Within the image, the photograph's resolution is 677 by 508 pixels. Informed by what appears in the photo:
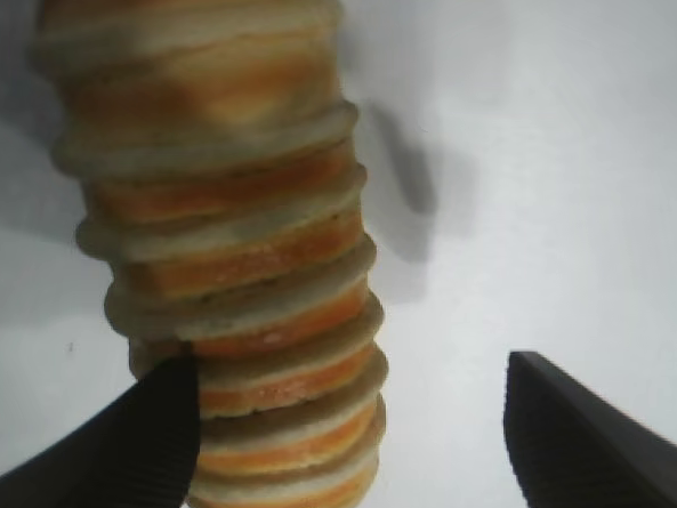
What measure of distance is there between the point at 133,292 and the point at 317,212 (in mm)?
40

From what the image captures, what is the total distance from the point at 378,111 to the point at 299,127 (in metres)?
0.06

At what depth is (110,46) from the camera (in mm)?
102

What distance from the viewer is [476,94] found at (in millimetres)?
164

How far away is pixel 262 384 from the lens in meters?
0.12

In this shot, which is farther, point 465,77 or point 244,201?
point 465,77

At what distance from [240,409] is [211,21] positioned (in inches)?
2.94

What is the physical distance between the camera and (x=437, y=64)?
161 mm

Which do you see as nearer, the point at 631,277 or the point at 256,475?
the point at 256,475

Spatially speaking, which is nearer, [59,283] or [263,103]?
[263,103]

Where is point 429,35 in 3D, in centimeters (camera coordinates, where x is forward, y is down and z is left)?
(15.8, -5.9, -2.5)

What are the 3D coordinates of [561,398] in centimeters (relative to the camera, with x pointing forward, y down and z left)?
(9.8, 2.4, -3.7)

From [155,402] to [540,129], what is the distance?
12.8 centimetres

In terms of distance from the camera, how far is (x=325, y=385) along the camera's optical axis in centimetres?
12.4

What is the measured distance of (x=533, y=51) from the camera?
162 mm

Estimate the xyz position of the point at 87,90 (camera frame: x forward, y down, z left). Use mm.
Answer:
(108, -30, 46)

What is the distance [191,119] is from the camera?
0.346 feet

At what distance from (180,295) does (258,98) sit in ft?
0.13

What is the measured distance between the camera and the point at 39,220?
0.16 m

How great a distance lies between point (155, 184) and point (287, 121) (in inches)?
1.06

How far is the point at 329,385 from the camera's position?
12.4 centimetres
